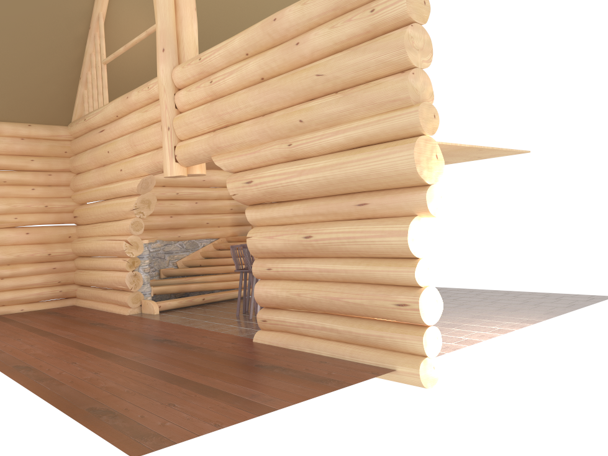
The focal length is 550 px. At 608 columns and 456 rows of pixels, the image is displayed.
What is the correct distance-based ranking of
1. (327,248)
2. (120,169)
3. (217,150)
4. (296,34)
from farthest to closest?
1. (120,169)
2. (217,150)
3. (296,34)
4. (327,248)

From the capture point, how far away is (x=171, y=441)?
166 inches

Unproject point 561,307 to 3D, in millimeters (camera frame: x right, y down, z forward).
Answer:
(4301, 1321, 9148)

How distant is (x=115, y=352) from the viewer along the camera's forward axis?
25.0 feet

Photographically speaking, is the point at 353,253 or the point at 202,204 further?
the point at 202,204

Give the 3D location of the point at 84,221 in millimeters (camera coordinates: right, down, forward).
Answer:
(-5285, -156, 13284)

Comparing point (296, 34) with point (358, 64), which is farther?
point (296, 34)

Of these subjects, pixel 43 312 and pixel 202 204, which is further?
pixel 202 204

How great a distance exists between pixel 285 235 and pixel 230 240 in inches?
283

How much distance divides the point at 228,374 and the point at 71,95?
9.74 m

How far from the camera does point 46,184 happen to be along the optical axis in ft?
43.3

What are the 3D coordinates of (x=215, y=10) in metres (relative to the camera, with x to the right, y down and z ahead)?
(-2.22, -5.45, 13.83)

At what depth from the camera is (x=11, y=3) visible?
444 inches

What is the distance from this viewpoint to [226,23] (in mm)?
14242

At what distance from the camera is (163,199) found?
1328cm

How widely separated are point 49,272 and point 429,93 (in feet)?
35.1

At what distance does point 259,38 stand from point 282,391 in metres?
4.82

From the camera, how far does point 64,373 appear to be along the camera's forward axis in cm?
662

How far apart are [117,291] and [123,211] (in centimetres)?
180

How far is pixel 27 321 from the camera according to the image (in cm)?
1120

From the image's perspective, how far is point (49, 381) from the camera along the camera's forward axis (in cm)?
628

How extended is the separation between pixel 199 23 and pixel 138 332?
8.27 meters

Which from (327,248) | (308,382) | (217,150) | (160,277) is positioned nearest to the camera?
(308,382)
